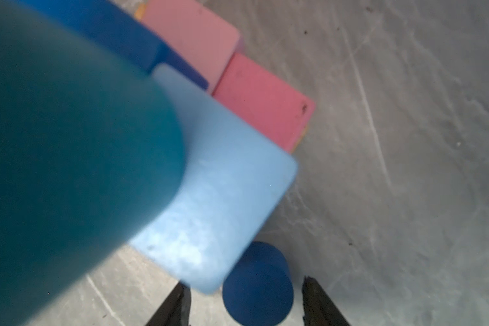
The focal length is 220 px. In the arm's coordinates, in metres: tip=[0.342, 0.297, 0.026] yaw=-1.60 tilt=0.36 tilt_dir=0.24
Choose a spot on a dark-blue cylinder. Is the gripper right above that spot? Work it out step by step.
Dark-blue cylinder: at (258, 286)
Where the gripper would land: (245, 289)
Offset right in the image ≈ 0.005 m
Offset up in the image ≈ 0.004 m
Image right, in the arm's axes = (cos(yaw), sin(yaw)) = (cos(-1.60), sin(-1.60)) = (-0.029, -1.000)
Image up, in the arm's axes = (-sin(yaw), cos(yaw)) = (1.000, -0.029)
Move = offset right × image right + offset up × image up = 0.005 × (-0.029, -1.000) + 0.004 × (1.000, -0.029) = (0.004, -0.005) m
New position = tip + move = (0.342, 0.297) + (0.004, -0.005) = (0.346, 0.292) m
Length of the move = √(0.004² + (-0.005)²) = 0.006 m
Lined up (within 0.02 m)? 0.006 < 0.02, so yes
